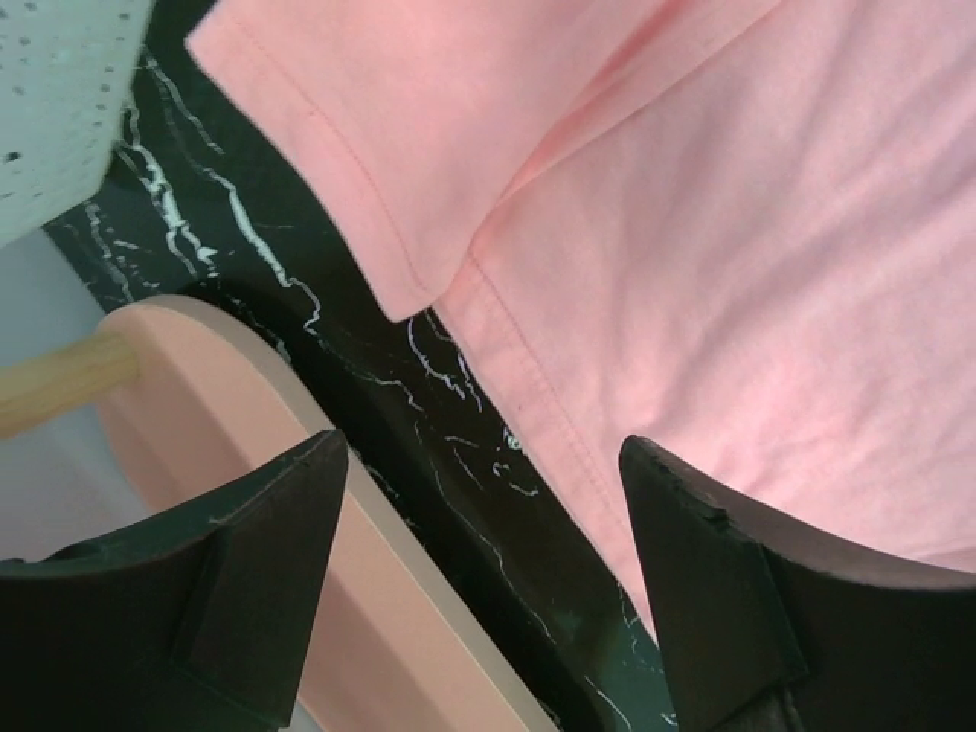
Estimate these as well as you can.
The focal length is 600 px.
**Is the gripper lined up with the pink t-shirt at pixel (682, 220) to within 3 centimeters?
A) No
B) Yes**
A)

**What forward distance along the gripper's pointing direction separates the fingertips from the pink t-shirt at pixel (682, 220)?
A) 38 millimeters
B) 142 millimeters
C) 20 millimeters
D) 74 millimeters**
D)

